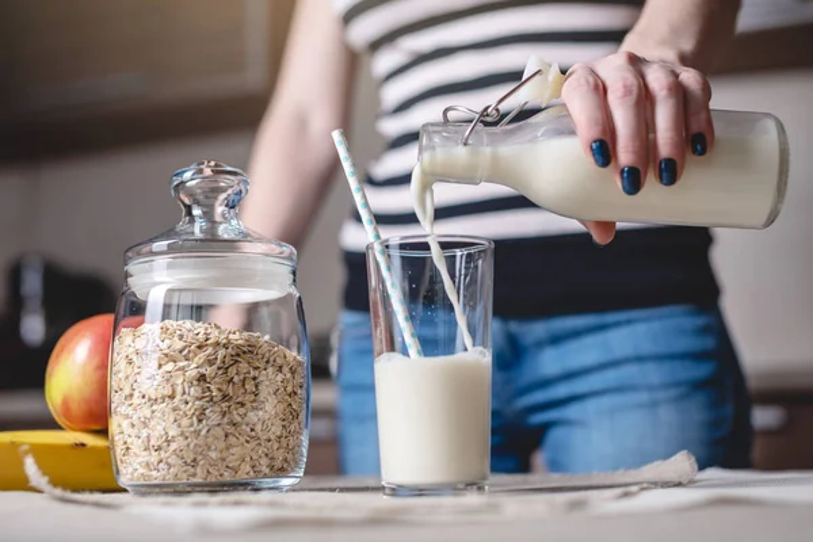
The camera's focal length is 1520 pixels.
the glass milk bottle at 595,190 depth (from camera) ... 884 mm.
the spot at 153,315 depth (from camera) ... 892 mm.
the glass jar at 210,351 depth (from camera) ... 858 mm.
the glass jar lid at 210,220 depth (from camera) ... 931 mm.
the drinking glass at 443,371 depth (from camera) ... 859 mm.
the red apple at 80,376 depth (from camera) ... 965 mm.
